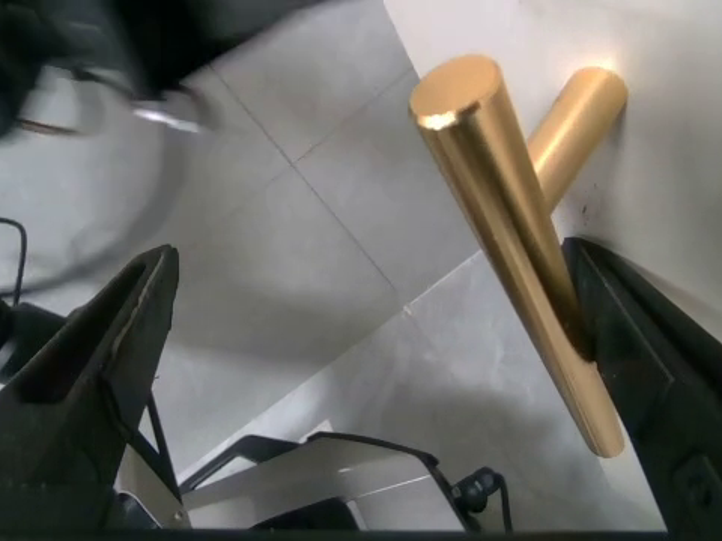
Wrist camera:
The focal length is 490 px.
The distance from the camera to the spot at (376, 459) is 61 centimetres.
The distance from the camera to the spot at (256, 448) is 73 centimetres.
The distance from the camera to the spot at (68, 262) is 64 centimetres.
The distance from the camera to the spot at (467, 332) is 83 centimetres.
The distance from the camera to the spot at (11, 274) is 63 centimetres.
The distance from the camera to the spot at (548, 490) is 66 centimetres.
